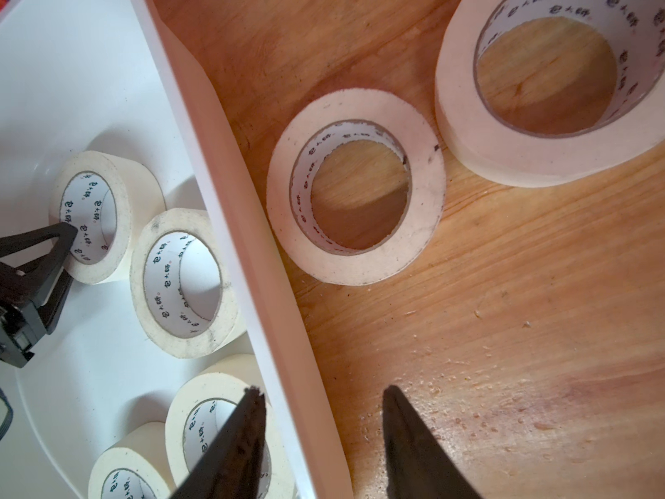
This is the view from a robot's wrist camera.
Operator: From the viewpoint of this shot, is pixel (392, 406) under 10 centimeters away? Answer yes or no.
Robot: yes
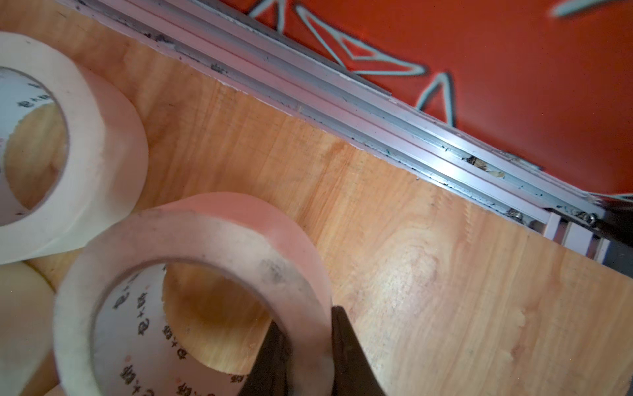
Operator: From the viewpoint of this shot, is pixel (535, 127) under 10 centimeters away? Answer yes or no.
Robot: no
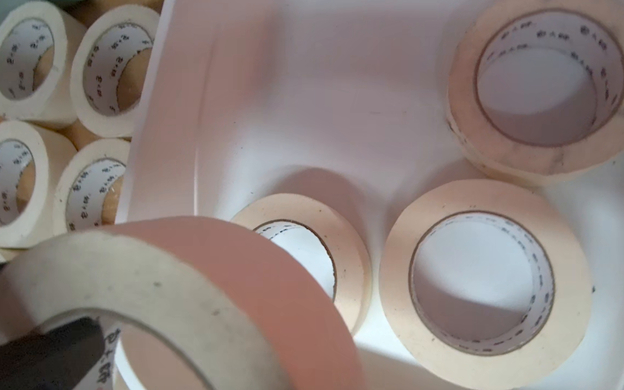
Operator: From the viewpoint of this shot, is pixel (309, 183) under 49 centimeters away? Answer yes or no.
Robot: yes
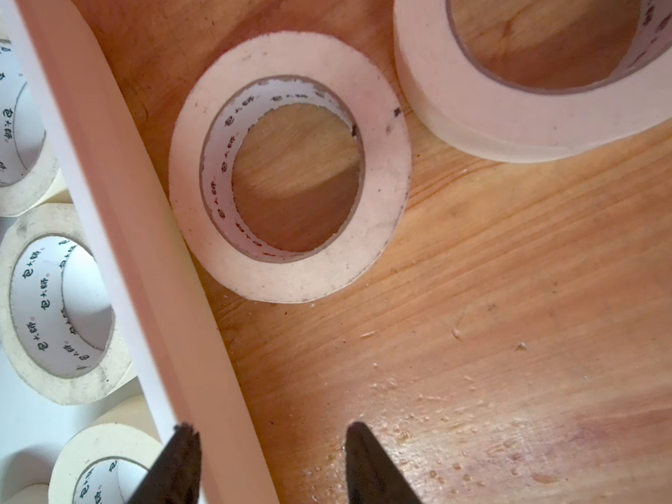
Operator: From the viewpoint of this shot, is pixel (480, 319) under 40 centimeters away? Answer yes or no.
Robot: yes
